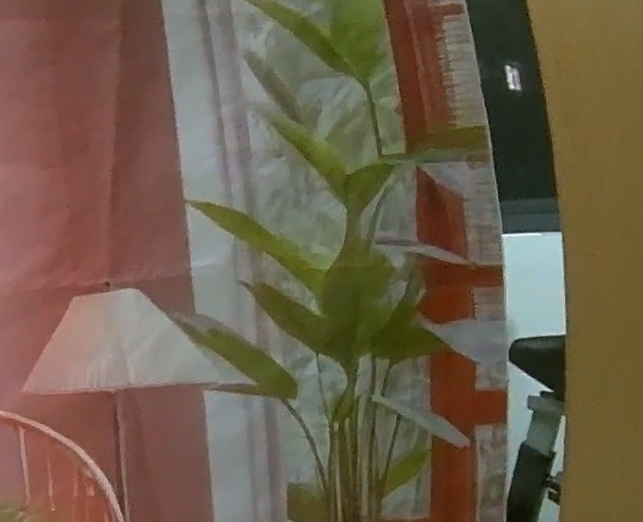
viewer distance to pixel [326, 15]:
84.0 centimeters
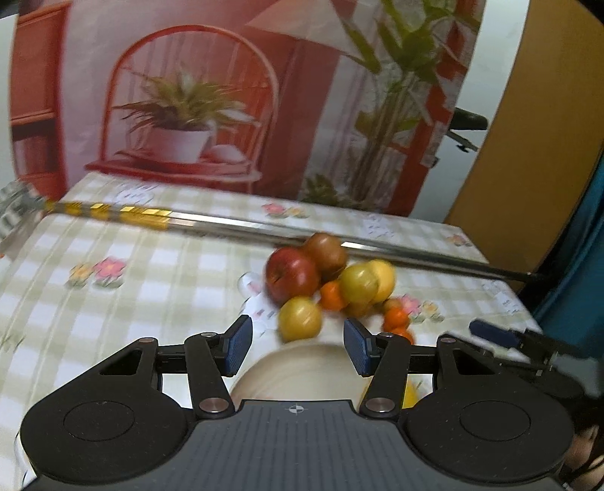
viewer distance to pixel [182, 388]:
22.0 centimeters
